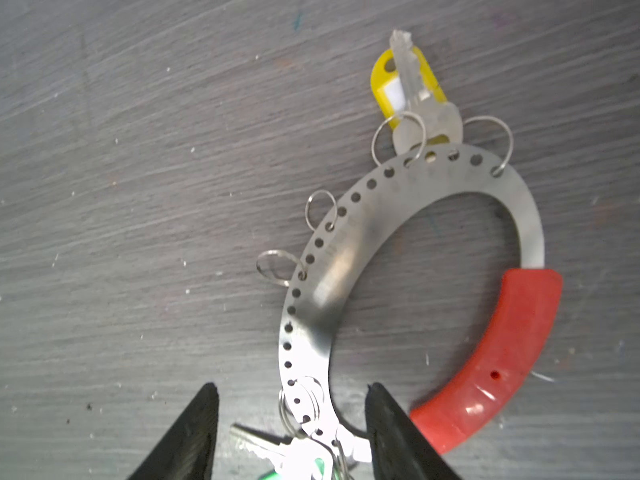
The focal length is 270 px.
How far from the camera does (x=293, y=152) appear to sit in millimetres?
132

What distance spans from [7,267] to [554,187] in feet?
1.02

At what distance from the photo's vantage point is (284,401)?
12.9 centimetres

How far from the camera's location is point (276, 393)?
0.13 m

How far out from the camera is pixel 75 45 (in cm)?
15.8

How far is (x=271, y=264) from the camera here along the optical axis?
0.432 ft

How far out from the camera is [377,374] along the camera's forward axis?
0.400 ft

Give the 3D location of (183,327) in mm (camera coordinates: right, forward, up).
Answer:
(-74, 139, -45)

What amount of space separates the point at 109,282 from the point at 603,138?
239 mm

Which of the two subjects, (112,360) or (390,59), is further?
(112,360)

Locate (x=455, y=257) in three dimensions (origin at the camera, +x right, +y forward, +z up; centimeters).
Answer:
(5.6, 11.8, -0.7)

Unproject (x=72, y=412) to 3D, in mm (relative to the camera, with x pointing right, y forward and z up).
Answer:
(-155, 152, -101)

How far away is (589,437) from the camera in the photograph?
0.11 m

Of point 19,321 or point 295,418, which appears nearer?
point 295,418

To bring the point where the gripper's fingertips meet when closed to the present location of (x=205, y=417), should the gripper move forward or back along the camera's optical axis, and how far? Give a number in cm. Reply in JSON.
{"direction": "back", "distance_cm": 1.8}

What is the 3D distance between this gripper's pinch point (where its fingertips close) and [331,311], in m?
0.04

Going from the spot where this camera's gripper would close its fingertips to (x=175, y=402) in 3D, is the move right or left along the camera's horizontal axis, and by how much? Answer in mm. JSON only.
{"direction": "left", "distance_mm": 68}

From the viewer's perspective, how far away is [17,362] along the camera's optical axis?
0.528ft

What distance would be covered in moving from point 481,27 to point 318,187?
0.09 meters

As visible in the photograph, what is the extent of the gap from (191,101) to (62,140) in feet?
0.32

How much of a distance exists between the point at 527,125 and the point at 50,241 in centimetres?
26.3

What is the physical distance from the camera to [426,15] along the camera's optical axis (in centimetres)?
12.3

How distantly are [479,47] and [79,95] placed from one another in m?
0.22

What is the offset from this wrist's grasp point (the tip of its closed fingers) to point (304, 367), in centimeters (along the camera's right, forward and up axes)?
(0.3, 3.2, -0.4)

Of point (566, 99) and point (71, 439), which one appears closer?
point (566, 99)
